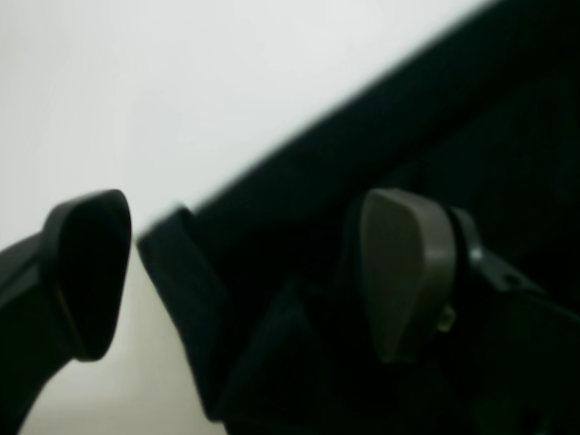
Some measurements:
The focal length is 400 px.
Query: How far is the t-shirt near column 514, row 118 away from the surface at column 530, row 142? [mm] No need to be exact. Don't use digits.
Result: Ten millimetres
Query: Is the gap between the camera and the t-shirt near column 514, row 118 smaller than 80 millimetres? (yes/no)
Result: No
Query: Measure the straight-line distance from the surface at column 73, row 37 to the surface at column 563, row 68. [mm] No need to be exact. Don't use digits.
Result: One hundred ninety millimetres
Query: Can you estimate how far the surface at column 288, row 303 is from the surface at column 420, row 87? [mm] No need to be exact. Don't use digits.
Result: Ninety-eight millimetres
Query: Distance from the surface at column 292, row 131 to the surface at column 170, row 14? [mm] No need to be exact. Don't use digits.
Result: Sixty-eight millimetres
